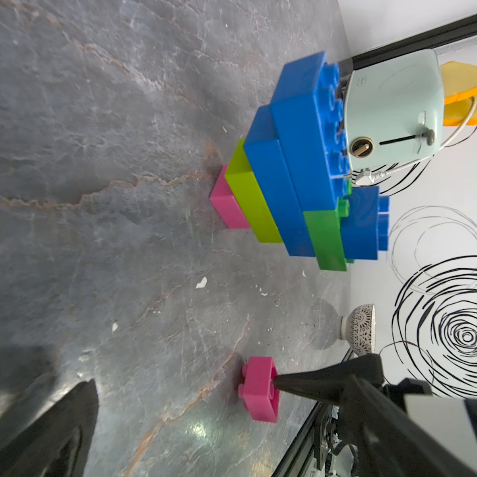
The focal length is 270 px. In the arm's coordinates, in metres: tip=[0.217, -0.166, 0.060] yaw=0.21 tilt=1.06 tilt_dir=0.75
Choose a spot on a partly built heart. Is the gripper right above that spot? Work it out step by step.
Partly built heart: at (302, 173)
Where the gripper would land: (125, 358)
Gap right in the picture: about 0.055 m
Gap up in the picture: about 0.082 m
Picture right, in the arm's axes = (cos(yaw), sin(yaw)) = (cos(0.21), sin(0.21)) = (0.978, 0.208)
Picture up, in the arm's axes = (-sin(yaw), cos(yaw)) = (-0.208, 0.978)
Move = gap right * picture right + gap up * picture up = 0.055 * (0.978, 0.208) + 0.082 * (-0.208, 0.978) = (0.037, 0.092) m
New position = tip + move = (0.217, -0.166) + (0.037, 0.092) = (0.254, -0.074) m
Length of the move = sqrt(0.037^2 + 0.092^2) = 0.099 m
Lined up (within 0.02 m)? 0.099 >= 0.02, so no
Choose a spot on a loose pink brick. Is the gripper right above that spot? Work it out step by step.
Loose pink brick: at (260, 394)
Where the gripper would land: (125, 358)
Gap right in the picture: about 0.100 m
Gap up in the picture: about -0.055 m
Picture right, in the arm's axes = (cos(yaw), sin(yaw)) = (cos(0.21), sin(0.21)) = (0.978, 0.208)
Picture up, in the arm's axes = (-sin(yaw), cos(yaw)) = (-0.208, 0.978)
Move = gap right * picture right + gap up * picture up = 0.100 * (0.978, 0.208) + (-0.055) * (-0.208, 0.978) = (0.109, -0.033) m
New position = tip + move = (0.217, -0.166) + (0.109, -0.033) = (0.326, -0.199) m
Length of the move = sqrt(0.109^2 + (-0.033)^2) = 0.114 m
Lined up (within 0.02 m)? 0.114 >= 0.02, so no
